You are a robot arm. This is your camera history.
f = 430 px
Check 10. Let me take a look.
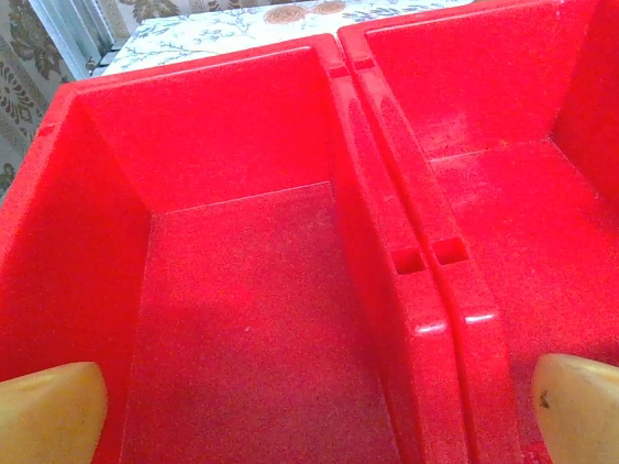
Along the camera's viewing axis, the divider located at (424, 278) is 9.7 centimetres out.
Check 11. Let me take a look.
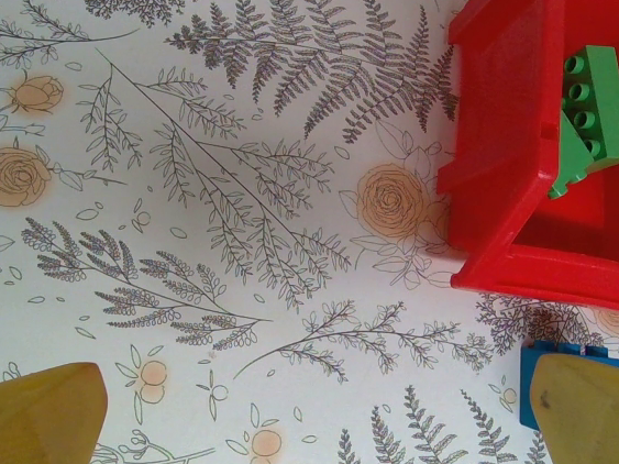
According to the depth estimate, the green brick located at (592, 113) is 22.3 centimetres from the camera.
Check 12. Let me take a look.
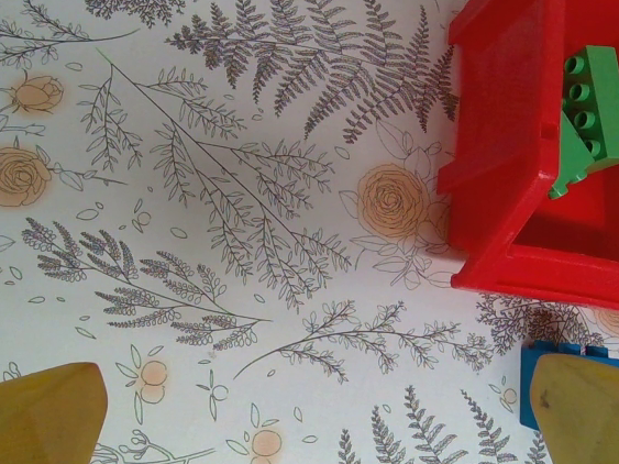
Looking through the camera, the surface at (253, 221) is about 20.4 centimetres away.
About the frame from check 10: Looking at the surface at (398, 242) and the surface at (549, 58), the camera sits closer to the surface at (398, 242).
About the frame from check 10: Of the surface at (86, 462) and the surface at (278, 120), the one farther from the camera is the surface at (278, 120).
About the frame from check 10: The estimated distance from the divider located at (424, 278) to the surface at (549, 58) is 15.6 centimetres.
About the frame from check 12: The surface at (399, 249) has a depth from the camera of 21.9 centimetres.
